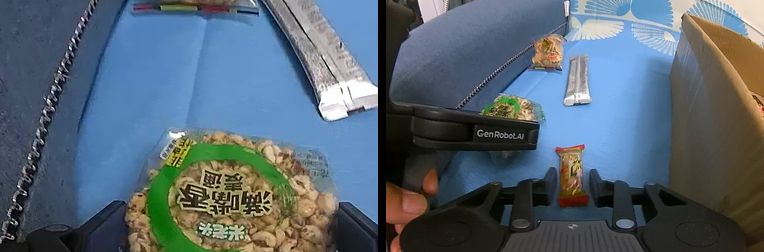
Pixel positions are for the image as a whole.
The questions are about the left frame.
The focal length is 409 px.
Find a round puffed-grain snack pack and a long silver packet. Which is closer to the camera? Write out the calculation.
Round puffed-grain snack pack: at (230, 227), depth ≈ 12.8 cm
Long silver packet: at (318, 41), depth ≈ 24.4 cm
Comparison: 12.8 < 24.4
Closer to the camera: round puffed-grain snack pack
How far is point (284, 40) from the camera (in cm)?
25.7
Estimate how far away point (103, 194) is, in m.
0.181
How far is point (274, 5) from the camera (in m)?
0.270
